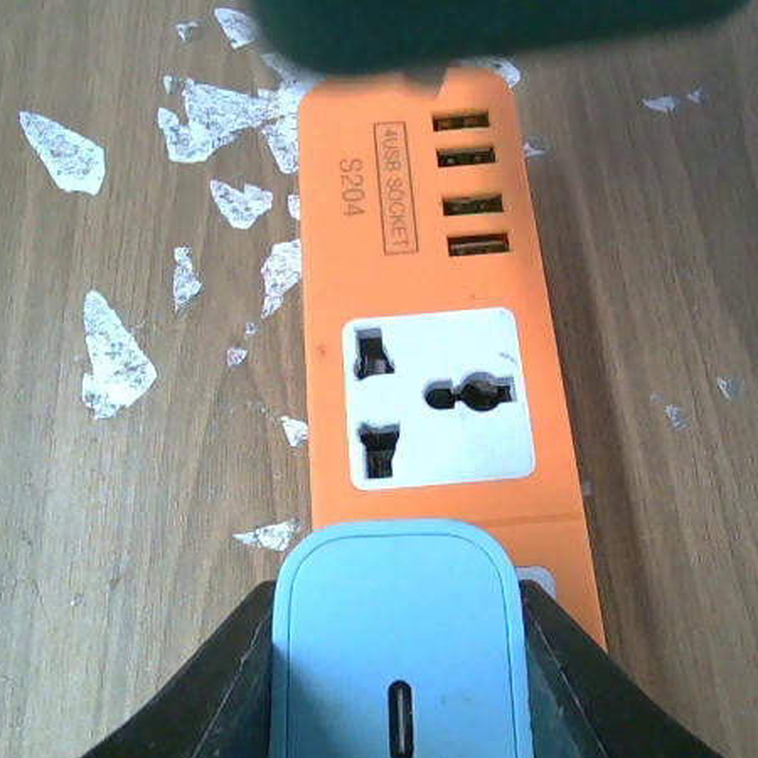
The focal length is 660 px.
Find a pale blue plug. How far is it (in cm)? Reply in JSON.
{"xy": [398, 662], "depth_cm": 7.0}
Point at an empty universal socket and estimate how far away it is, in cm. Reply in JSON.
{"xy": [437, 400], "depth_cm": 12.7}
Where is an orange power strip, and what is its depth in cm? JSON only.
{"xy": [361, 240], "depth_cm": 13.6}
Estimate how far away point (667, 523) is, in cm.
14.6
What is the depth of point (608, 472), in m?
0.150
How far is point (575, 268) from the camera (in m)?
0.167
